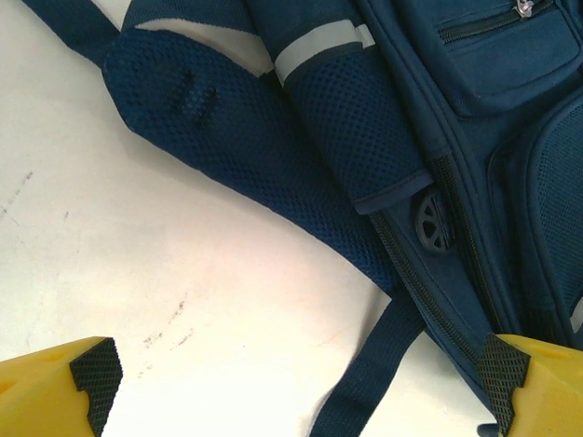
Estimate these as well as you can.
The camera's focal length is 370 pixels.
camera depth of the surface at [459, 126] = 0.177 metres.
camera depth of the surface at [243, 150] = 0.179 metres.
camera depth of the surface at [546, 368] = 0.071 metres.
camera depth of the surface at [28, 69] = 0.162 metres.
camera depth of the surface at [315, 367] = 0.206 metres.
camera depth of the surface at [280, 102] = 0.189 metres.
